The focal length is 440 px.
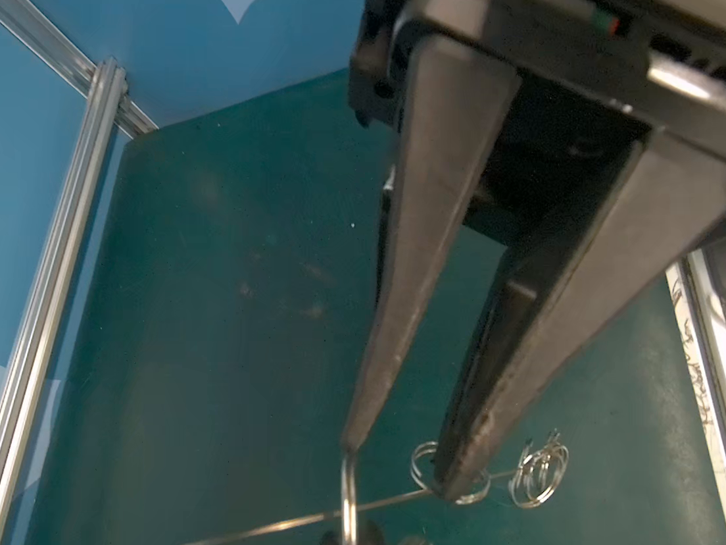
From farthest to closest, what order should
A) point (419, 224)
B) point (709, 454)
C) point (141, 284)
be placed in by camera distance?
point (141, 284) → point (709, 454) → point (419, 224)

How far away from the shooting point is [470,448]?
9.0 centimetres

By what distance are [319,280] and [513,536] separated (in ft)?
0.99

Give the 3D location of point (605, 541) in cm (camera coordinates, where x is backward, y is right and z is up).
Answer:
(-33.6, 18.5, -19.2)

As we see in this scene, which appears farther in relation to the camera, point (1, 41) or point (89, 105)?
point (89, 105)

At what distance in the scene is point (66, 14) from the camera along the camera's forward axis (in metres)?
0.60

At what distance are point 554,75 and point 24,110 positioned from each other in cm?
72.4

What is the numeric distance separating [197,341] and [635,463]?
1.514 feet

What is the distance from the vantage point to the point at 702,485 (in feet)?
1.09

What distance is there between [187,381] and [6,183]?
1.123 ft

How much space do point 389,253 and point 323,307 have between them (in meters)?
0.41

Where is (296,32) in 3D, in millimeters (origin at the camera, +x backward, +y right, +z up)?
(-620, -94, 307)

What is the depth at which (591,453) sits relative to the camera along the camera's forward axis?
0.36 metres

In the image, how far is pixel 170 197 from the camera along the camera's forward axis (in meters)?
0.65

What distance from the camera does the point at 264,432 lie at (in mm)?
460

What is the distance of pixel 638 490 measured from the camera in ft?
1.13

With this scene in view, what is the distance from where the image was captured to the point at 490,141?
0.09 metres

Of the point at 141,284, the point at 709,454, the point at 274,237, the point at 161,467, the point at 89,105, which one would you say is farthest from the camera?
the point at 89,105

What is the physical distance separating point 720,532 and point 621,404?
9.8cm

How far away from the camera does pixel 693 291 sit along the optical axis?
391 mm

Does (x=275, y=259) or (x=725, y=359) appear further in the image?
(x=275, y=259)

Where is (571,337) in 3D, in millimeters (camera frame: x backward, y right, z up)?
(-90, 41, -12)

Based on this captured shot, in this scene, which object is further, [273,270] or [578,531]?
[273,270]
